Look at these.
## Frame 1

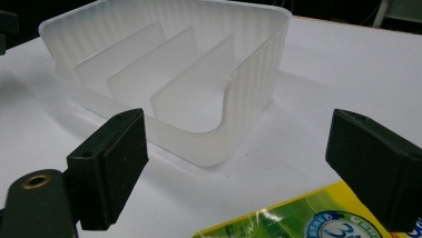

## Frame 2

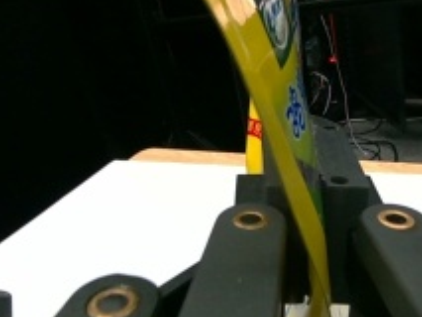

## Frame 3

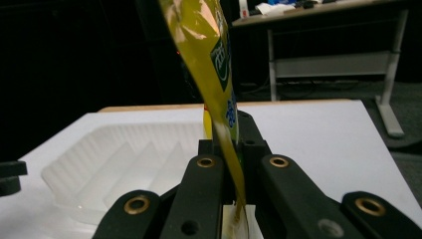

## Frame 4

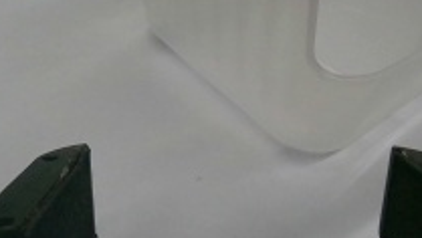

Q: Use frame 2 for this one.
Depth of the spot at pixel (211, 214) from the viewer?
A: about 20.6 inches
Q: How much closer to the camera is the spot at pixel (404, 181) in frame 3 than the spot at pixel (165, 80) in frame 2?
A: 52.7 inches
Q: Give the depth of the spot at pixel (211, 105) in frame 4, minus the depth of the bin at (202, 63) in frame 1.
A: -1.3 inches
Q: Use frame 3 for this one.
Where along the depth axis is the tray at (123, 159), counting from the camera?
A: about 15.6 inches
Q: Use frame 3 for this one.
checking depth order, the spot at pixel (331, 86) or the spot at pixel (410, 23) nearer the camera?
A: the spot at pixel (410, 23)
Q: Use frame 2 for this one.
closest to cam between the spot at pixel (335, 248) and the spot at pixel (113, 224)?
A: the spot at pixel (335, 248)
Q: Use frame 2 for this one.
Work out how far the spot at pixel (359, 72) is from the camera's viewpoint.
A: about 76.0 inches
